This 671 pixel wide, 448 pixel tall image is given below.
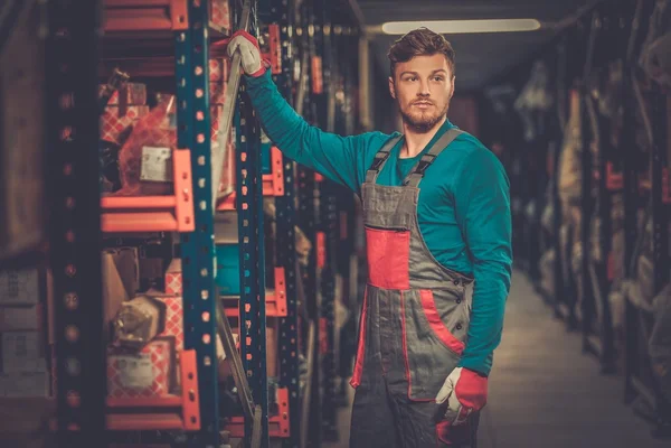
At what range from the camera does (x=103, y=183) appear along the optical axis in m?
2.76

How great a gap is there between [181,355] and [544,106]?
8594 millimetres

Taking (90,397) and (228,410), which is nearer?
(90,397)

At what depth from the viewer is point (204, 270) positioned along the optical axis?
2.27 m

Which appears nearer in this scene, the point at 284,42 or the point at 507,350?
the point at 284,42

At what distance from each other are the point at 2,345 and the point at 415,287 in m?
1.37

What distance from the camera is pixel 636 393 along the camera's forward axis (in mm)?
5855

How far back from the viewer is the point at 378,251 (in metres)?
2.89

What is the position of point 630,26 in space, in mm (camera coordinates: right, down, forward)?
(2165, -1450, 6109)

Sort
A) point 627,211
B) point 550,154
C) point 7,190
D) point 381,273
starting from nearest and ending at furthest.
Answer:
point 7,190, point 381,273, point 627,211, point 550,154

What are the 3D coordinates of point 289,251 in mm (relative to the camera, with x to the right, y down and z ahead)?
(-217, 128, 3883)

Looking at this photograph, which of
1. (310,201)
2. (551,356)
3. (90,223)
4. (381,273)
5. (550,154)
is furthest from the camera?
(550,154)

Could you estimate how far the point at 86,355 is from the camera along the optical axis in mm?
1919

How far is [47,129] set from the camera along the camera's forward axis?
1.78 meters

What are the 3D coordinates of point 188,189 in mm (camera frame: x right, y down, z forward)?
(-397, -92, 2242)

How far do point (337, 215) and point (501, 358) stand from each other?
7.14ft

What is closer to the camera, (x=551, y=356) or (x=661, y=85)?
(x=661, y=85)

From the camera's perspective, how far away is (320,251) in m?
5.13

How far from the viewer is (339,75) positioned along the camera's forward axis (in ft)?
21.9

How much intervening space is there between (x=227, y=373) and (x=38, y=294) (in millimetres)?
999

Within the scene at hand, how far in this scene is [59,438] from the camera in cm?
198

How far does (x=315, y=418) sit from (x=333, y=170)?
194cm

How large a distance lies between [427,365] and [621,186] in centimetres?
449
